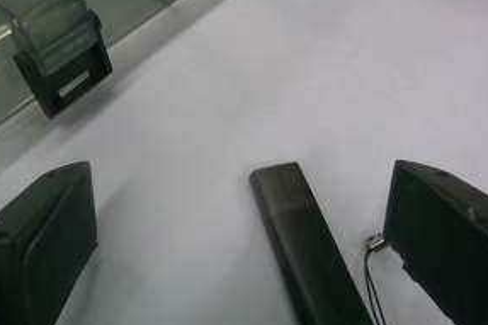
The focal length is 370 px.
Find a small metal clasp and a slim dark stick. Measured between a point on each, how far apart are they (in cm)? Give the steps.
Small metal clasp: at (376, 242), depth ≈ 11.2 cm
Slim dark stick: at (317, 267), depth ≈ 9.8 cm
Gap across the image ≈ 2.3 cm
Depth gap = 11.2 - 9.8 = 1.4 cm
Distance = sqrt(gap across the image^2 + depth gap^2) = sqrt(2.3^2 + 1.4^2) = 2.7 cm
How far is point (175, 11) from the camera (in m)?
0.156
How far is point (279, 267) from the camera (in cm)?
10.7
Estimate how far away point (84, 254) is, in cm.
8.3
